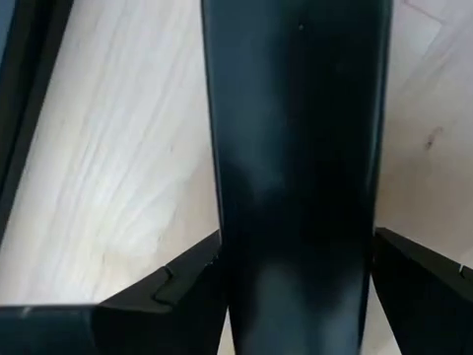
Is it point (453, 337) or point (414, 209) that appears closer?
point (453, 337)

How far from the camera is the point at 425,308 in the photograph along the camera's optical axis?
68mm

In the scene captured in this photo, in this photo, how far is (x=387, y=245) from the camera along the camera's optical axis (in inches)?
3.40

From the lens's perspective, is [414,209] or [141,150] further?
[141,150]

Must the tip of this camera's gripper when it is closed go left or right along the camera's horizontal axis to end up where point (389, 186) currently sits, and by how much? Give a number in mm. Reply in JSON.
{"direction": "right", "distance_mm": 27}

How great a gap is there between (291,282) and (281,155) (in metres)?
0.033

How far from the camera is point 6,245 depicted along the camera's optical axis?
14.9 cm

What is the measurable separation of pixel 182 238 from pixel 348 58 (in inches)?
3.47

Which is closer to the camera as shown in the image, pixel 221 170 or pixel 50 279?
pixel 221 170

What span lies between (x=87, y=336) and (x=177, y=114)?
0.083 meters

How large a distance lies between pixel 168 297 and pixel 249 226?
24 mm

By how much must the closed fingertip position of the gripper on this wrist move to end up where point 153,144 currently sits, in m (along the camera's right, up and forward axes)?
(-0.051, 0.032, 0.009)

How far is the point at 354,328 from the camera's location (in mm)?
83

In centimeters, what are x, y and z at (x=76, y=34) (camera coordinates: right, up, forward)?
(-5.4, 4.8, 11.4)

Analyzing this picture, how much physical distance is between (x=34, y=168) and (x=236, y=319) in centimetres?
10.1

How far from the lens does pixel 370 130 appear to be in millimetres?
65

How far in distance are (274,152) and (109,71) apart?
0.075m

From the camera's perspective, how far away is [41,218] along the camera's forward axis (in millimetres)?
140

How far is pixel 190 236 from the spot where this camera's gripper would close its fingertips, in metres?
0.041

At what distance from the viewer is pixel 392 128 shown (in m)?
0.092

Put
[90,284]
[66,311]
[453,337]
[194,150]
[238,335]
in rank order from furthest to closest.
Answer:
1. [90,284]
2. [194,150]
3. [238,335]
4. [453,337]
5. [66,311]

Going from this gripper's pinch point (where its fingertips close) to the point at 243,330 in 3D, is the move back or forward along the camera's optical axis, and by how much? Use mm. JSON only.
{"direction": "back", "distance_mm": 20}

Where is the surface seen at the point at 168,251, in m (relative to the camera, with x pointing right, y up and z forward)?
(-0.026, -0.029, 0.126)

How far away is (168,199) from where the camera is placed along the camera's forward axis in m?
0.120

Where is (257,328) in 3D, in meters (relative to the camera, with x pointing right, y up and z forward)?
(0.006, -0.041, 0.086)

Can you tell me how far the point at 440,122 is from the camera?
0.287 feet

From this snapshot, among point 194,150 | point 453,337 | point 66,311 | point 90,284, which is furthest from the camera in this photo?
point 90,284
